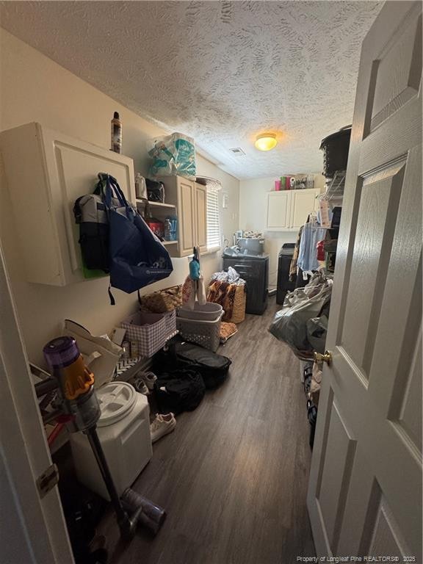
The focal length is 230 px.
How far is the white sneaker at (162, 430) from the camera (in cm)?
165.6
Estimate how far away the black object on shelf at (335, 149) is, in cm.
136.3
